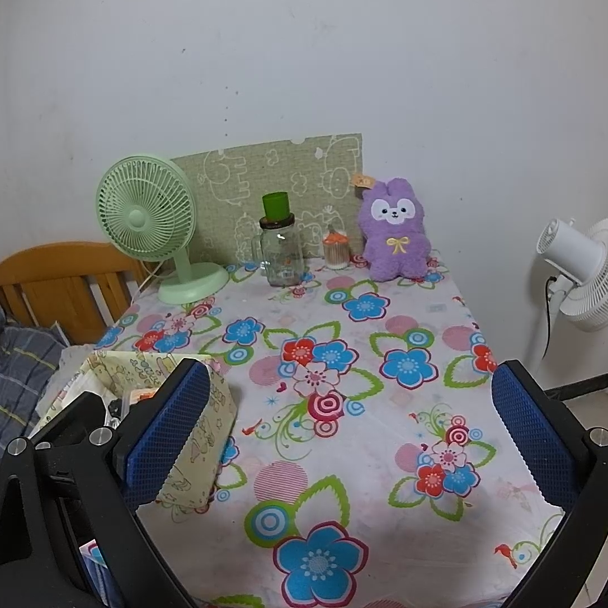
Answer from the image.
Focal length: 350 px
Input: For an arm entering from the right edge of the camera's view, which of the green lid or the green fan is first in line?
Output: the green lid
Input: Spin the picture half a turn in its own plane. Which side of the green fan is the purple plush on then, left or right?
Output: left
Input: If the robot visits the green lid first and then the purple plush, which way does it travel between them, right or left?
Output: right
